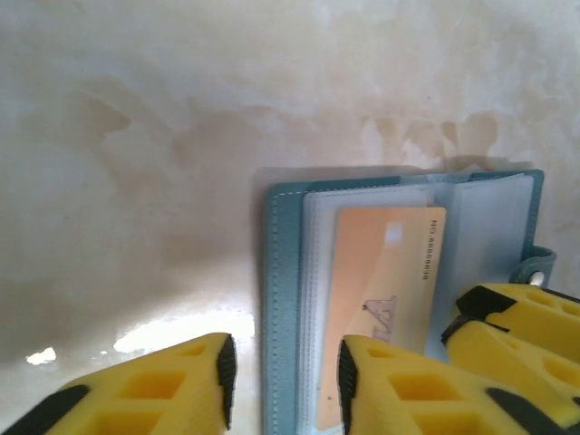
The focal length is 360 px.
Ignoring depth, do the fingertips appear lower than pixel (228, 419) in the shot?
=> no
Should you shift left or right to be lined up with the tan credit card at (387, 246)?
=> right
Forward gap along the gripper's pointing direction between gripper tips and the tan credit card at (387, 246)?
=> 4.7 cm
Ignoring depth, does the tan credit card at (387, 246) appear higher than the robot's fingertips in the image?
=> yes
